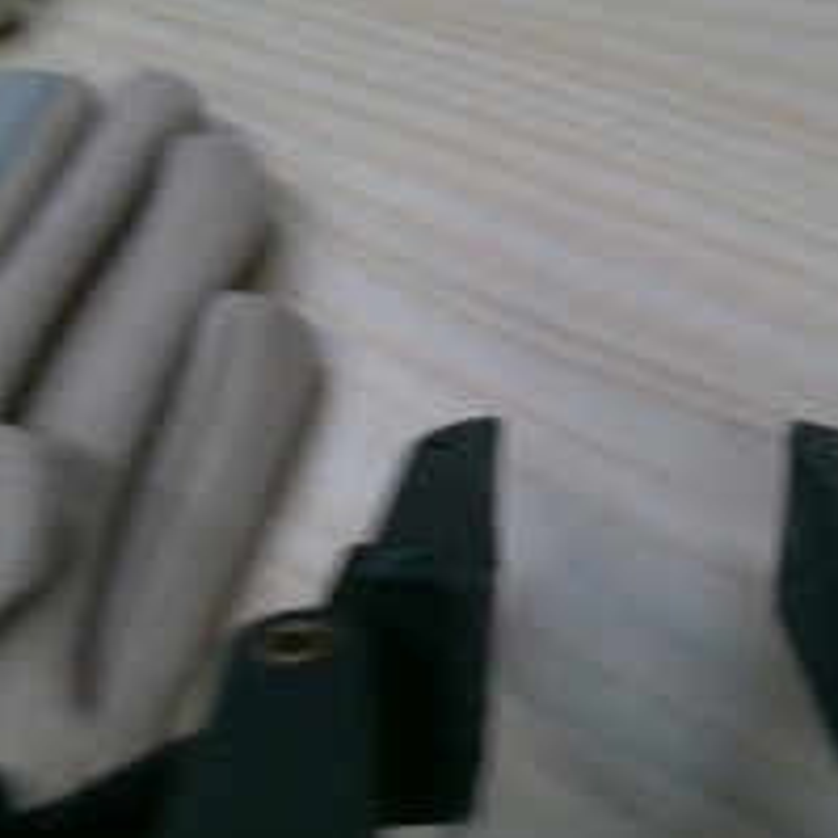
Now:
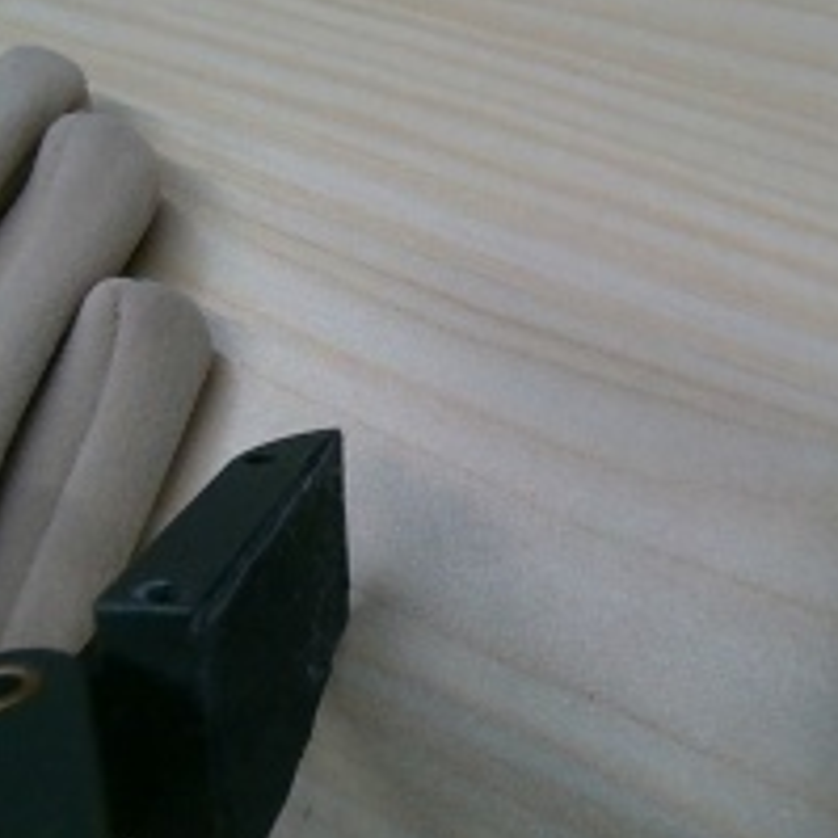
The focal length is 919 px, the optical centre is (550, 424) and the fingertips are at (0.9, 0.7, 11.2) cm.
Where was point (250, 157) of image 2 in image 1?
[352, 178]
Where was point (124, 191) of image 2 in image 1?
[238, 211]
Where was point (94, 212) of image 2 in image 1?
[212, 230]
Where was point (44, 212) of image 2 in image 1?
[166, 229]
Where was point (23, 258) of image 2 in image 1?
[149, 272]
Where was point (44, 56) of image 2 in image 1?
[165, 79]
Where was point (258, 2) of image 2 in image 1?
[359, 27]
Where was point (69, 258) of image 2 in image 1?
[189, 273]
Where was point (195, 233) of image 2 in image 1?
[300, 249]
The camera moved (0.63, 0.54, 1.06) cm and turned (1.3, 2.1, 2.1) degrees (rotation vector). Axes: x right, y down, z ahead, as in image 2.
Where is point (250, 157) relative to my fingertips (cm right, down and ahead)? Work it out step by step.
In image 1: (352, 178)
Lens distortion: small
With the camera's turn undone = (352, 178) rotated by (-1.3, -2.1, -2.1) degrees = (309, 206)
Parallax in x = 309 - 250 = 59 px
Pixels from centre = 309 - 550 = -241 px
Depth = (focal length * move right - pixels from centre * move ahead) / parallax = (919 * 0.63 - (-241) * 1.06) / 59 = (578.97 - (-255.46)) / 59 = 834.43 / 59 = 14.1 cm
Right of the camera = (x - centre x) * depth / focal length = (250 - 550) * 14.1 / 919 = -4.6 cm
Down from the camera = (y - centre y) * depth / focal length = (157 - 424) * 14.1 / 919 = -4.1 cm
From the fingertips = (right, down, depth) - fingertips = (-4.6, -4.1, 14.1) - (0.9, 0.7, 11.2) = (-5.5, -4.8, 2.9) cm
If I closed now, would that point be between the fingertips? no
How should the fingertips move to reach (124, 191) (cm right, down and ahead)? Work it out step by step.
In image 1: (238, 211)
Lens distortion: small
With the camera's turn undone = (238, 211) rotated by (-1.3, -2.1, -2.1) degrees = (194, 242)
Parallax in x = 194 - 124 = 70 px
Pixels from centre = 194 - 550 = -356 px
Depth = (focal length * move right - pixels from centre * move ahead) / parallax = (919 * 0.63 - (-356) * 1.06) / 70 = (578.97 - (-377.36)) / 70 = 956.33 / 70 = 13.7 cm
Right of the camera = (x - centre x) * depth / focal length = (124 - 550) * 13.7 / 919 = -6.4 cm
Down from the camera = (y - centre y) * depth / focal length = (191 - 424) * 13.7 / 919 = -3.5 cm
From the fingertips = (right, down, depth) - fingertips = (-6.4, -3.5, 13.7) - (0.9, 0.7, 11.2) = (-7.3, -4.2, 2.5) cm
If I closed now, would that point be between the fingertips? no
